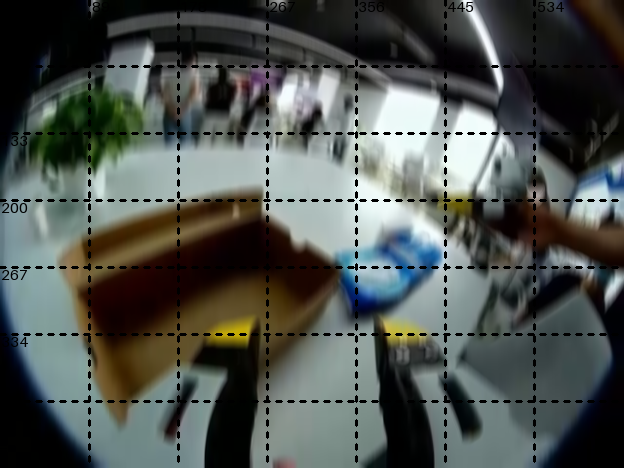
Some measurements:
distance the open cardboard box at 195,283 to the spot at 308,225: 0.294 meters
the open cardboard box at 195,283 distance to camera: 0.247 meters
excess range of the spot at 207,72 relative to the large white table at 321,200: 3.270 meters
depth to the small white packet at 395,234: 0.448 meters
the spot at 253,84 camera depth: 2.461 meters
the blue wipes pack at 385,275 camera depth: 0.341 meters
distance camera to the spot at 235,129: 2.397 meters
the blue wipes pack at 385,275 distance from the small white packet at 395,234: 0.141 meters
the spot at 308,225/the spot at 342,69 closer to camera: The spot at 308,225
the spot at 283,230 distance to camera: 0.283 meters
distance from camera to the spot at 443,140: 4.018 meters
